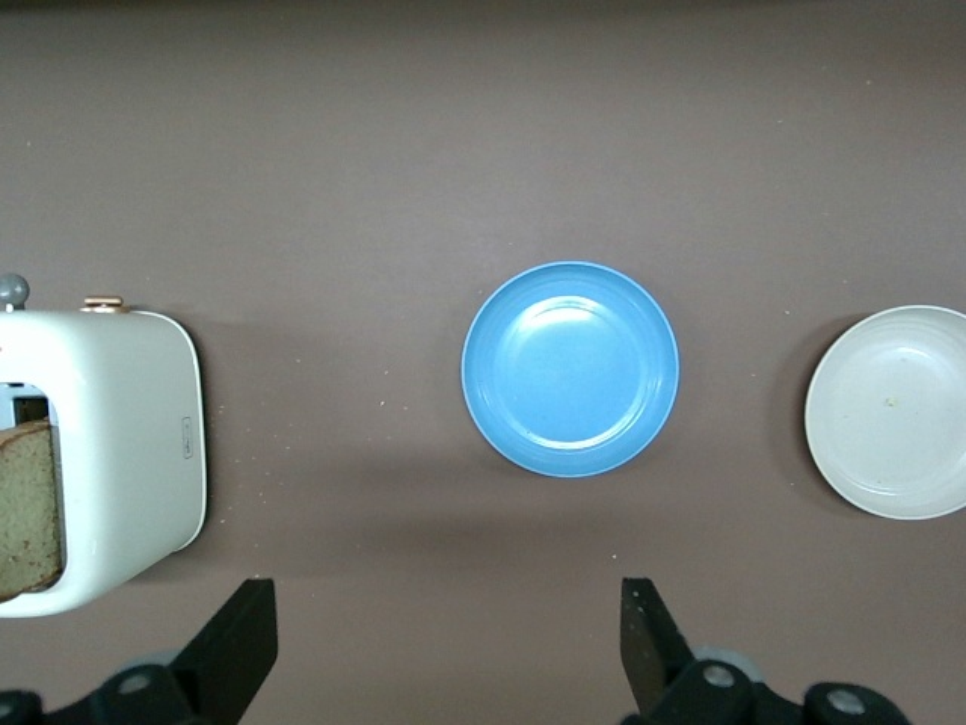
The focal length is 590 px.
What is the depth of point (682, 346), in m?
0.556
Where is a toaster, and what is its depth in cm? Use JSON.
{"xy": [106, 369], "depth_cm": 42.8}
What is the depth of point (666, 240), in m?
0.551
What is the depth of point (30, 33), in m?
0.552
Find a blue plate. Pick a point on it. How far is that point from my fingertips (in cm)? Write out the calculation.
Where the fingertips would meet: at (451, 590), depth ~ 16.4 cm
Blue plate: at (571, 366), depth ~ 55.0 cm
Forward = object depth - fingertip depth = 55.0 - 16.4 = 38.6 cm
Right of the fingertips ~ 8.9 cm
Down from the fingertips ~ -6.5 cm
Straight-line distance = sqrt(forward**2 + right**2 + down**2) = sqrt(38.6**2 + 8.9**2 + (-6.5)**2) = 40.1 cm
